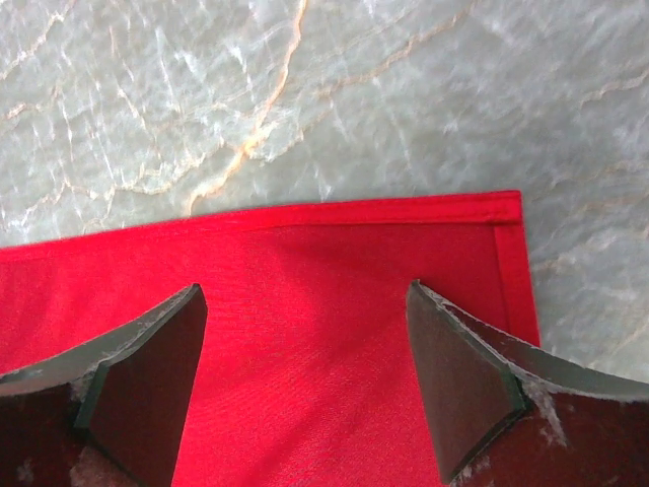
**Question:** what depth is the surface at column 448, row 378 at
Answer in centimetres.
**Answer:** approximately 10.7 cm

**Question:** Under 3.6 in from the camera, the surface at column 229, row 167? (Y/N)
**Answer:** N

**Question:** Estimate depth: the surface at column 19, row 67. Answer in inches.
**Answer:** approximately 9.6 in

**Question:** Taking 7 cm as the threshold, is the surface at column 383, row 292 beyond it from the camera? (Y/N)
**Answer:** Y

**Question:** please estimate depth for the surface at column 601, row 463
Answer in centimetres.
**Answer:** approximately 5.7 cm

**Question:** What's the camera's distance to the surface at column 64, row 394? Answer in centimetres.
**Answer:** approximately 6.4 cm

